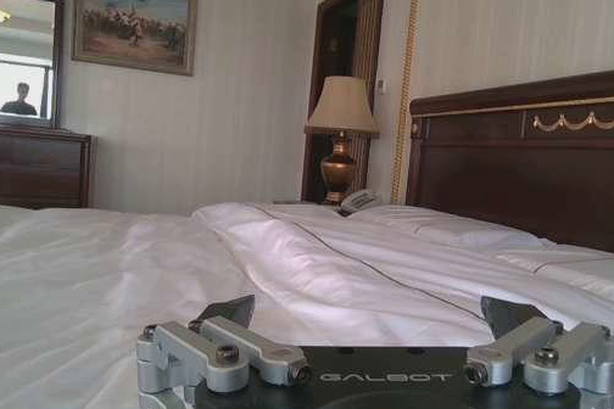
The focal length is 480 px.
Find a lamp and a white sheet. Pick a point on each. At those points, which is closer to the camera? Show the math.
Lamp: at (342, 112), depth: about 252.8 cm
White sheet: at (63, 286), depth: about 76.2 cm
Compare the depths: 76.2 < 252.8
Closer: white sheet
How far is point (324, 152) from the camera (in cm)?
380.5
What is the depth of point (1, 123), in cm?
294.3
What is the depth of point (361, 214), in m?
1.930
